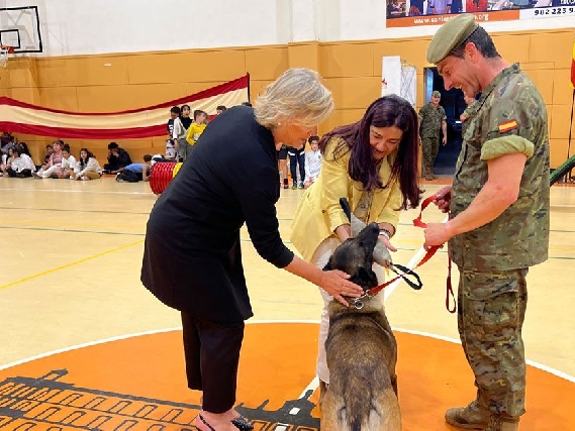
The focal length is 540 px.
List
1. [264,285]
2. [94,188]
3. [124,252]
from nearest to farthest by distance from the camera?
[264,285] < [124,252] < [94,188]

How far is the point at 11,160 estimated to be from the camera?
1531cm

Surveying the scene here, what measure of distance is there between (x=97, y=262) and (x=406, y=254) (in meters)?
3.48

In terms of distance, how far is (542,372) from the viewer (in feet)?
10.8

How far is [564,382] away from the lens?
10.4ft

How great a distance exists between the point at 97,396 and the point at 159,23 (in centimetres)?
1322

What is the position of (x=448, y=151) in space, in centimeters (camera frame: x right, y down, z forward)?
(520, -206, 1767)

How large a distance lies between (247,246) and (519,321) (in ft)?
15.0

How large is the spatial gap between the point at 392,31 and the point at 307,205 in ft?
36.8

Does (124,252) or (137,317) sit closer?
(137,317)

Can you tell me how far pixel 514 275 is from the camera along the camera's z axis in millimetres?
2340

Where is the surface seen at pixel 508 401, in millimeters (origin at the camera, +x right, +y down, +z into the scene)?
(980, 824, 2422)

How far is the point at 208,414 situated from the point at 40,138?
15.1 meters

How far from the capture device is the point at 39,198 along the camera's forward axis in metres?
11.1

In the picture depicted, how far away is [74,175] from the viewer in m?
14.6

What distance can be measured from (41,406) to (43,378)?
36 centimetres

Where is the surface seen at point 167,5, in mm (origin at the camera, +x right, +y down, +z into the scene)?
(-3216, -5619, 14384)

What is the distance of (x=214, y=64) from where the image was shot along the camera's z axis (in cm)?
1426

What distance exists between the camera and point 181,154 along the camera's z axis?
40.2ft

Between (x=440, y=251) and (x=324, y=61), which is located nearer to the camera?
(x=440, y=251)

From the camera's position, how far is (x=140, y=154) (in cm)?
1527

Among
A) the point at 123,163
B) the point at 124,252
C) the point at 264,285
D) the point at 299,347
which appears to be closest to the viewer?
the point at 299,347

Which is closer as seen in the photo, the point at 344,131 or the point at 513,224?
the point at 513,224
